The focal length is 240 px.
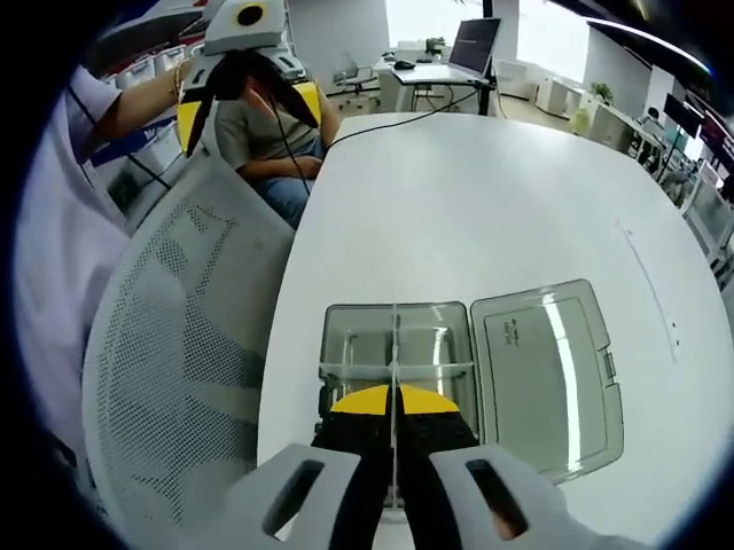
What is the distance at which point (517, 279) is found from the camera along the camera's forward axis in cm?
25.1

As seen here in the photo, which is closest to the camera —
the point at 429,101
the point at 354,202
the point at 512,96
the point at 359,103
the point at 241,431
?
the point at 241,431

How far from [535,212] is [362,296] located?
0.289 meters

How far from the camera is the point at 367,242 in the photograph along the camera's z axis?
29.7 cm

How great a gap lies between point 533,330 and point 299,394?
0.215m

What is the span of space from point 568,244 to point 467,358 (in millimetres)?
254

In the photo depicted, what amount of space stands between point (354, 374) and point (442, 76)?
0.822 meters

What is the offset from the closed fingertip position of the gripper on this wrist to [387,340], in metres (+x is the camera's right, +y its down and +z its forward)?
(-0.009, 0.003, 0.094)

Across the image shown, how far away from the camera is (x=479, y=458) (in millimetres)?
51

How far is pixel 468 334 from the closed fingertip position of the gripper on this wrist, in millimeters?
75

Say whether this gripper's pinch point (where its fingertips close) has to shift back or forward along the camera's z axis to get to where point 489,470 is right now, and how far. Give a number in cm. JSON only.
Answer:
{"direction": "back", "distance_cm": 8.0}

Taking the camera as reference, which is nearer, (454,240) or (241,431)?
(241,431)

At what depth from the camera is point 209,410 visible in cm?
17.2

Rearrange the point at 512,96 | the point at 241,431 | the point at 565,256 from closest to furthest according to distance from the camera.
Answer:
the point at 241,431 < the point at 565,256 < the point at 512,96

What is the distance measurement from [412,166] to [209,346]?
1.334 ft

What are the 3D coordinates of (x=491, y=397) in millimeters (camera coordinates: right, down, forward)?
(78, 86, 149)

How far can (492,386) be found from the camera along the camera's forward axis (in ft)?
0.504

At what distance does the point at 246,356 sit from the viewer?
0.233 m

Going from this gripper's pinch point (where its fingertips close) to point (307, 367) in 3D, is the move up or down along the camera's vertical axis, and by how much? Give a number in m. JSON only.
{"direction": "down", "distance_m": 0.031}

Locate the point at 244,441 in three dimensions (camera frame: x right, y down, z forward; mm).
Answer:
(-151, 176, 183)

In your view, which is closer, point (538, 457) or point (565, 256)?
point (538, 457)

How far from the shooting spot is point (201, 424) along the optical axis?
0.514 ft

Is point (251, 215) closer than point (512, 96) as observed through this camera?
Yes

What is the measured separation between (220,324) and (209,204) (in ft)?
0.455

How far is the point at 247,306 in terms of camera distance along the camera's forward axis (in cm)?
25.2

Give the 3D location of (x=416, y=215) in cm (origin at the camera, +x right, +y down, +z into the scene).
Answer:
(4.3, -8.5, 31.8)

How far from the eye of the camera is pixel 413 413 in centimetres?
8.3
